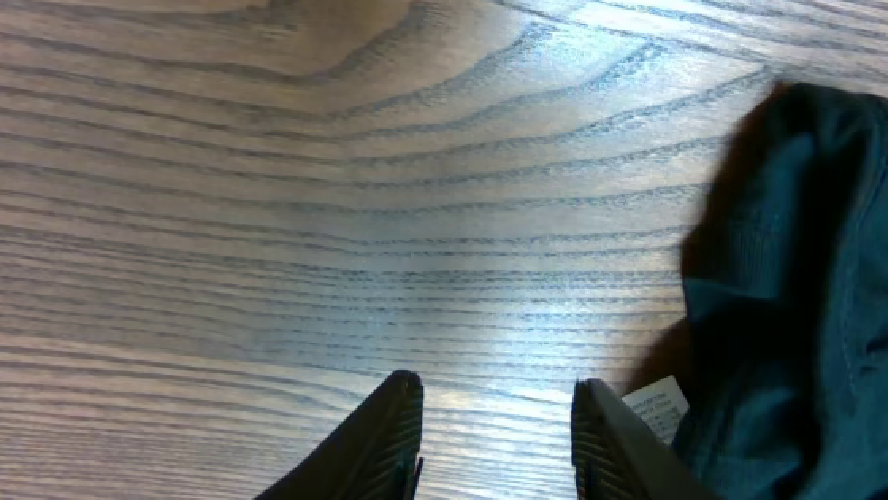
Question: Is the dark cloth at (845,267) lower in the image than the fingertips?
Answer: No.

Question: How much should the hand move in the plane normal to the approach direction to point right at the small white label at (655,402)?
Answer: Go 2.2 in to the right and 2.7 in down.

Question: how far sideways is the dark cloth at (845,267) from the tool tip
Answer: Close to 4.1 in to the right.

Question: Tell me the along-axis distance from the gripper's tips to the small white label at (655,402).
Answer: About 2.6 in, forward only.

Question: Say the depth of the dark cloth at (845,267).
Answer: It's 6.0 in away.

